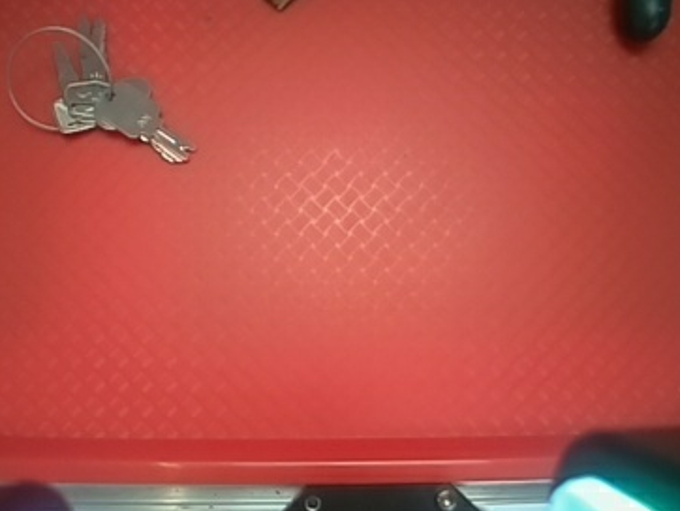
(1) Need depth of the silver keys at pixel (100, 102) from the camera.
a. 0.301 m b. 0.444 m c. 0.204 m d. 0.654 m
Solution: a
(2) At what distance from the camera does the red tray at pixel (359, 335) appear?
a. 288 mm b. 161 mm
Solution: a
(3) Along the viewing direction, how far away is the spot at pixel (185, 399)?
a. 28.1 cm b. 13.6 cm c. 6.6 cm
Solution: a
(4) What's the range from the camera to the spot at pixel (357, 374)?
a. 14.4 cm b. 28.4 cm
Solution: b
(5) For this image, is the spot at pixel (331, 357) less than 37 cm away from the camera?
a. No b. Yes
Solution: b
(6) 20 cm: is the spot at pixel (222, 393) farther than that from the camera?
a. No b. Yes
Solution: b
